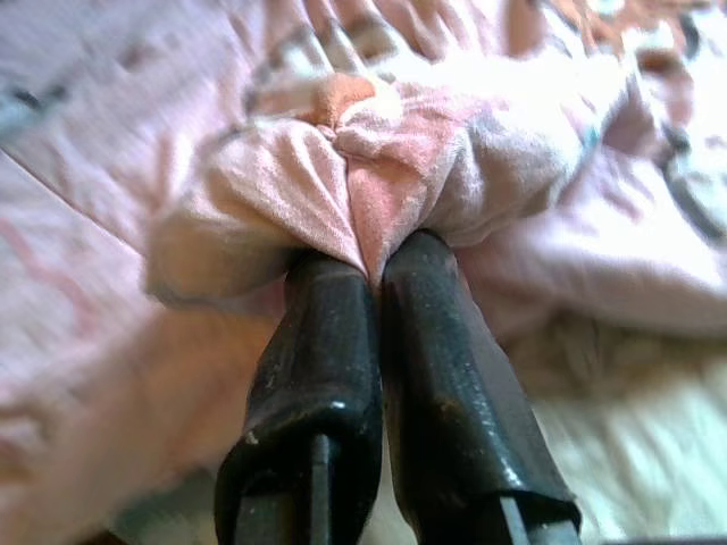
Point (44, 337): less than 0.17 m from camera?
No

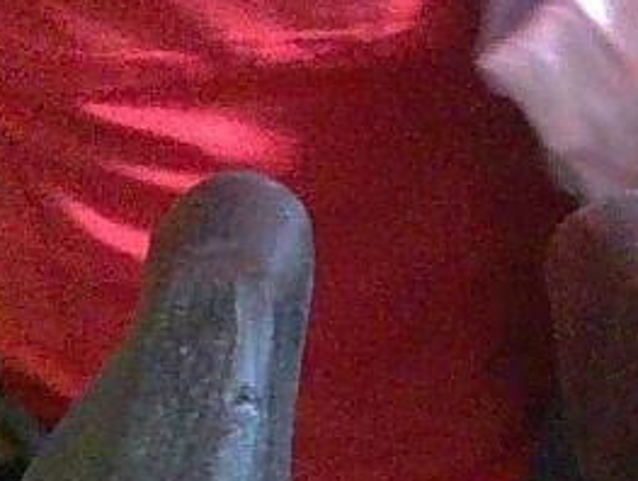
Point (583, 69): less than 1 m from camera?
Yes

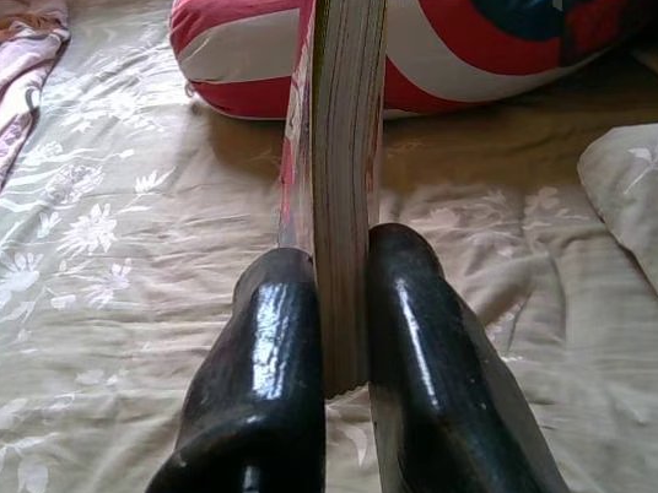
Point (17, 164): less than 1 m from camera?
Yes

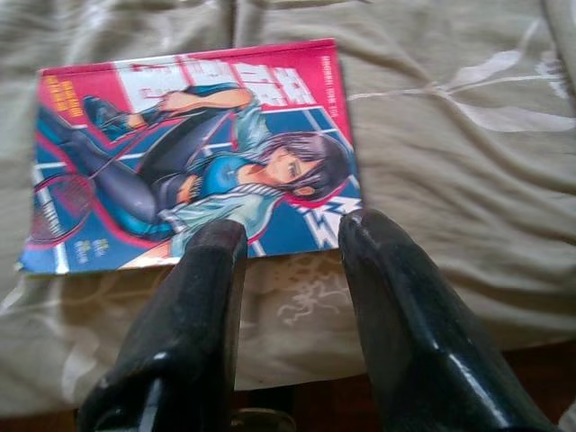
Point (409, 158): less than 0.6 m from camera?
Yes

